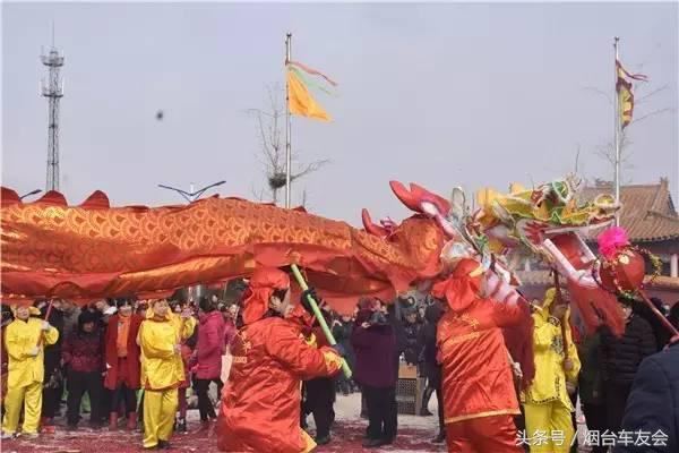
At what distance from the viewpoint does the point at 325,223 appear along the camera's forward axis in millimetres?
5750

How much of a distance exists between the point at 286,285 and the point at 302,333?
31cm

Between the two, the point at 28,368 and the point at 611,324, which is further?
the point at 28,368

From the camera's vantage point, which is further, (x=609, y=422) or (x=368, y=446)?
(x=368, y=446)

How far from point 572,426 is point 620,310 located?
1147 millimetres

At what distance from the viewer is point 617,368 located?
6.40 m

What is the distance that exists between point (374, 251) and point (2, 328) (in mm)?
4925

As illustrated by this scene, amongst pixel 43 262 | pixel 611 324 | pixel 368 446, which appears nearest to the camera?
pixel 43 262

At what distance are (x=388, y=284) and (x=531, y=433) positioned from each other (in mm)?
1608

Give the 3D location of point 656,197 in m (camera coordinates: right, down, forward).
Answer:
(10.45, -0.95, 27.86)

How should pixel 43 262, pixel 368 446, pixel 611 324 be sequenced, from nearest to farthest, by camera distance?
pixel 43 262 → pixel 611 324 → pixel 368 446

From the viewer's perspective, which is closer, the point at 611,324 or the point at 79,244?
the point at 79,244

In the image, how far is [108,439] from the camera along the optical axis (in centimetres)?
854

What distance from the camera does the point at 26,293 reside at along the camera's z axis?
4613mm

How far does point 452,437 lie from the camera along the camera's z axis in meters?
4.95

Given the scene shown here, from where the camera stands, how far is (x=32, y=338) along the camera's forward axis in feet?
27.9

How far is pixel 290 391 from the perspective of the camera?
4699 mm

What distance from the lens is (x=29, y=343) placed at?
335 inches

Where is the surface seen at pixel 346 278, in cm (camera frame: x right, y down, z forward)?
(5, 36, 584)

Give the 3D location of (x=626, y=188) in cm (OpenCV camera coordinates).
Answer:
(1002, -132, 2955)

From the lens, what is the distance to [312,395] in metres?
8.59

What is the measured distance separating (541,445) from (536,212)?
1.80m

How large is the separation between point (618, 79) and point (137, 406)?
10670 millimetres
